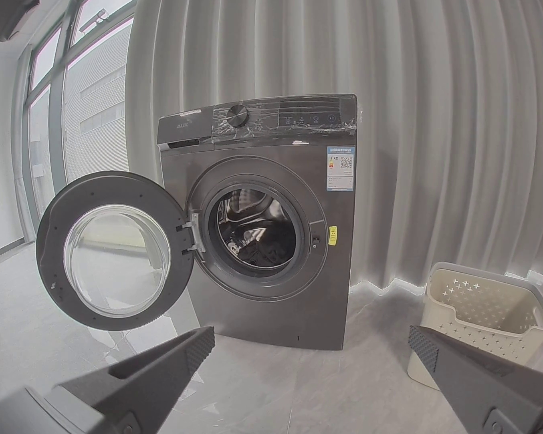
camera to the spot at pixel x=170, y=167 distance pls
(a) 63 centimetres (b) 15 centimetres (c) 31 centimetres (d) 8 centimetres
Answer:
a
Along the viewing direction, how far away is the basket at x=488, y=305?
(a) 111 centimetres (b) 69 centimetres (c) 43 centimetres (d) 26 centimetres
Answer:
c
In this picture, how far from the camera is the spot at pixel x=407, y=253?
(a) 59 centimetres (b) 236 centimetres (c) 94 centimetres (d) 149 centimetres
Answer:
c
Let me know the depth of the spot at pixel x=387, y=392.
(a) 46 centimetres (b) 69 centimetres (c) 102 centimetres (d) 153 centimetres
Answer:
a
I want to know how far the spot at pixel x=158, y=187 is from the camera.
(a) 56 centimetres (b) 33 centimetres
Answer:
a
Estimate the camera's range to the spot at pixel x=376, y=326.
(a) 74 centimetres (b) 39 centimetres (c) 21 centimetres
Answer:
a
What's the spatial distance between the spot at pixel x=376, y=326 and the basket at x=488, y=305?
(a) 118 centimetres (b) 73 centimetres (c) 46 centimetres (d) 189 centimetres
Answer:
c
